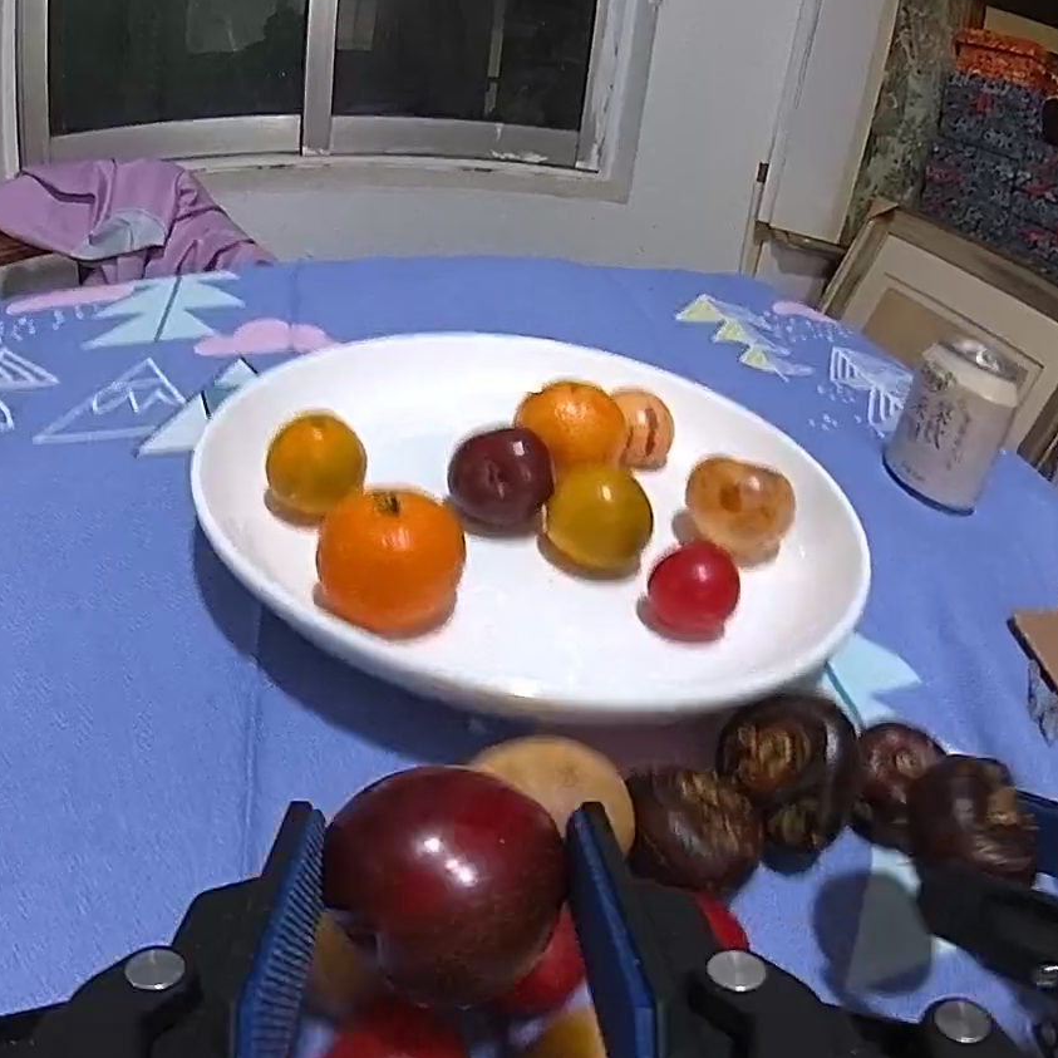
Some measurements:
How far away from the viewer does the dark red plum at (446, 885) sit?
4.3 inches
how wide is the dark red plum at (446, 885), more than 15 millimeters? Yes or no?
yes
